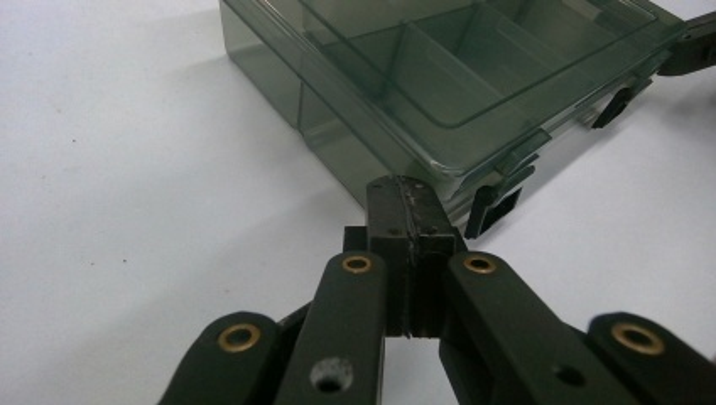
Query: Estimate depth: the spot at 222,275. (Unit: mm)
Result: Approximately 117 mm.
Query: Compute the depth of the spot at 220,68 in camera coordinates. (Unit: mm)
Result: Approximately 171 mm.
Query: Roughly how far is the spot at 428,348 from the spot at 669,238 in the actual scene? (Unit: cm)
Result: Approximately 13.3 cm.
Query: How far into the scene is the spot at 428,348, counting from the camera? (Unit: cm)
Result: Approximately 11.5 cm.
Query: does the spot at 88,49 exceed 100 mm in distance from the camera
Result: Yes.
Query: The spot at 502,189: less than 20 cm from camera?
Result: Yes.
